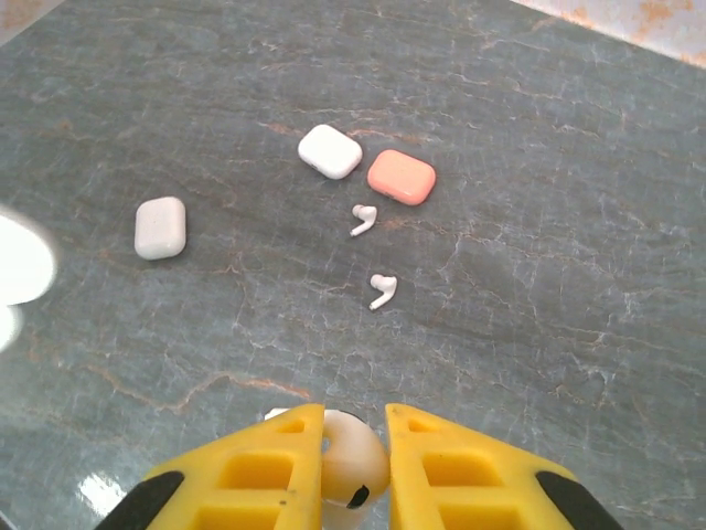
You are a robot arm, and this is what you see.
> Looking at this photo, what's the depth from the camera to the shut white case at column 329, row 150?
That's 411 millimetres.
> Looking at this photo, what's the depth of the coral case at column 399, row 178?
That's 394 millimetres.
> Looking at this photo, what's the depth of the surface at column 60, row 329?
That's 370 millimetres.
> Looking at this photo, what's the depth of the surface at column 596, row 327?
That's 348 millimetres.
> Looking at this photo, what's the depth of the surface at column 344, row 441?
That's 85 millimetres.
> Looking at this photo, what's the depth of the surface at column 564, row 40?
That's 489 millimetres.
